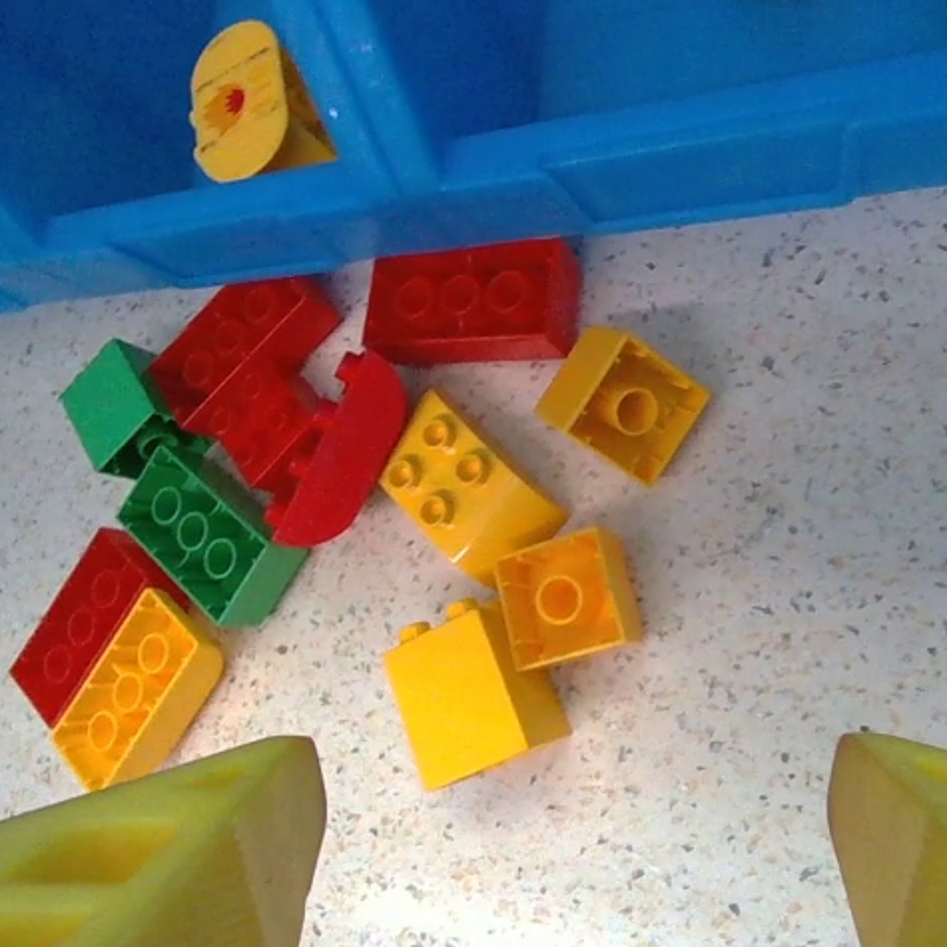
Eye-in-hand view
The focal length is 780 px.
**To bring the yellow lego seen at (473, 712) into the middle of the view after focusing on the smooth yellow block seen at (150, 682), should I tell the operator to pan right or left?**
right

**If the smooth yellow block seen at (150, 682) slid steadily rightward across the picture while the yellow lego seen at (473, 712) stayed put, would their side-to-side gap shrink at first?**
yes

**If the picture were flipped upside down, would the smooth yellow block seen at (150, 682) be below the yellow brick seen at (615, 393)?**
no

